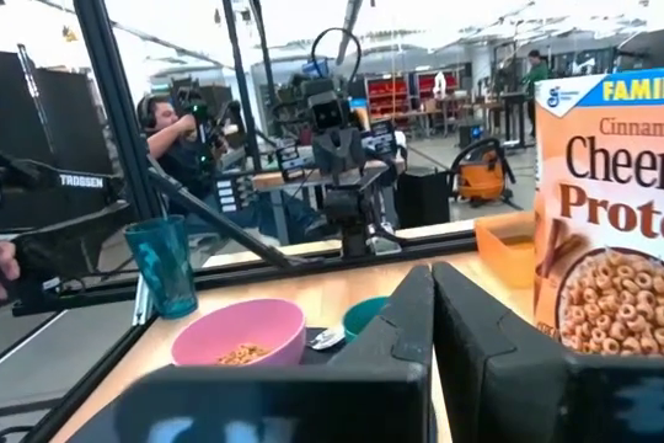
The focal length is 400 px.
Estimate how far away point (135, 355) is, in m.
0.571
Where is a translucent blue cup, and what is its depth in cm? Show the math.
Location: (158, 240)
Edges: (152, 219), (172, 318)
Apparent span = sqrt((172 - 152)^2 + (318 - 219)^2) = 101 px
Actual span ≈ 16.9 cm
Depth = focal length * actual span / apparent span = 400 * 16.9 / 101 = 66.9 cm
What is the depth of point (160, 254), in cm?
63.6
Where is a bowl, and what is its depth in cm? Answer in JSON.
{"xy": [261, 321], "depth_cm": 52.2}
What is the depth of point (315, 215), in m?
2.594
